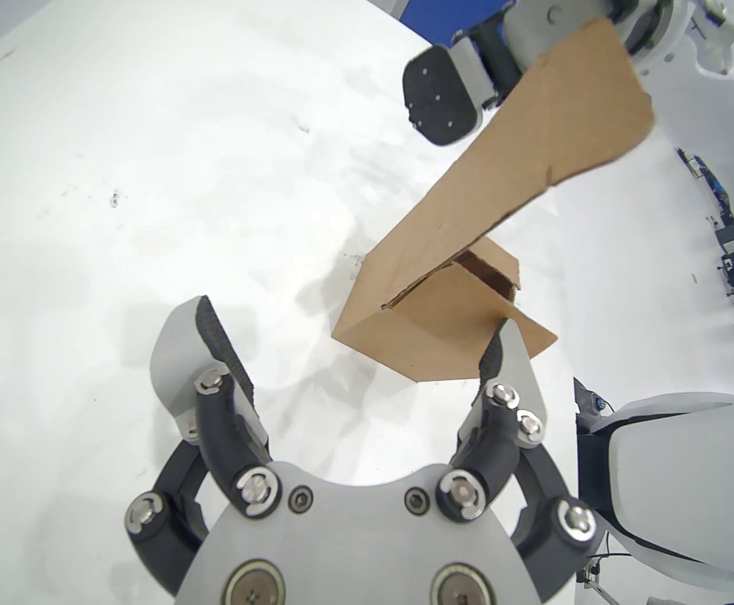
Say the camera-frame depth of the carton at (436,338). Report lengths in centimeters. 14.7 cm
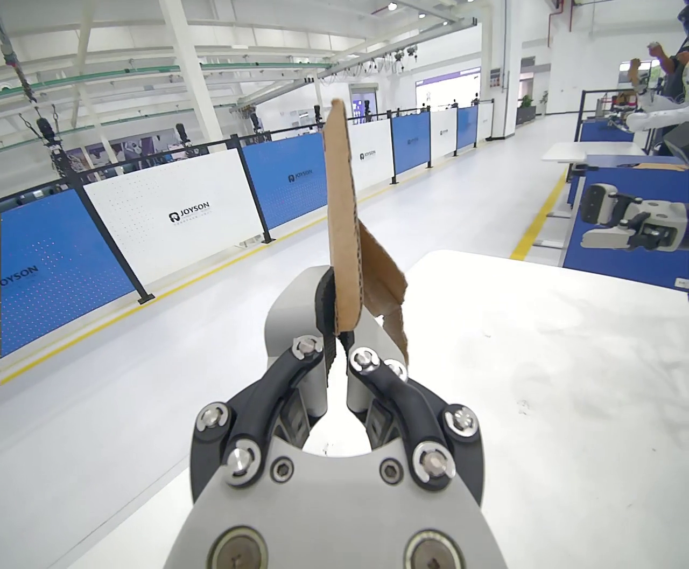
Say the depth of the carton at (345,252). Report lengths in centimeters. 11.3 cm
